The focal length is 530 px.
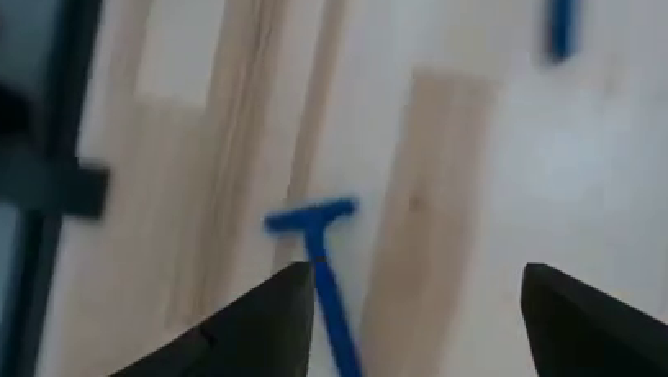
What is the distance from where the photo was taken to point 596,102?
22.9cm

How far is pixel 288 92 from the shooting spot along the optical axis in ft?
0.807

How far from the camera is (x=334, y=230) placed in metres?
0.243

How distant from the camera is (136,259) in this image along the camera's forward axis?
25.5cm

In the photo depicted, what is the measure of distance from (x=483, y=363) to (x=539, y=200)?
3.04 inches

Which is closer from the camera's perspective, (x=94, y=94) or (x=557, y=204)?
(x=557, y=204)

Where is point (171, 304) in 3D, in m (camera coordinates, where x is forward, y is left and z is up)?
(0.254, 0.075, -0.054)

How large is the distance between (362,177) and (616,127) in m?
0.115

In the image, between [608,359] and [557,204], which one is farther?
[557,204]

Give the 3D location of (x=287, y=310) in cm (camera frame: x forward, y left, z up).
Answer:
(8.3, 0.7, -1.9)

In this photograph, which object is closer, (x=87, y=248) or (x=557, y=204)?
(x=557, y=204)

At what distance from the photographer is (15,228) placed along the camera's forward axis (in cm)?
26.3

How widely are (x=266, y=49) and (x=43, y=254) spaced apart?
0.143 metres

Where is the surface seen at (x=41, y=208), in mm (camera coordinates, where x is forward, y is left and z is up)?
(261, 138, -10)

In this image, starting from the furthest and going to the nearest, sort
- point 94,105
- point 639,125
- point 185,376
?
point 94,105
point 639,125
point 185,376

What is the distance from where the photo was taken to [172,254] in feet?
0.830

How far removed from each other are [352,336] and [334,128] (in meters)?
0.095

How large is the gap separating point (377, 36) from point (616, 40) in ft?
0.348

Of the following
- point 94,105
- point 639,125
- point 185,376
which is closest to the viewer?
point 185,376

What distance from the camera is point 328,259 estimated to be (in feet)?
0.799

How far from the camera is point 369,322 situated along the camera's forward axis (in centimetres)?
24.2

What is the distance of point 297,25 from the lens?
245mm

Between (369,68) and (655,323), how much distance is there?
0.185 meters
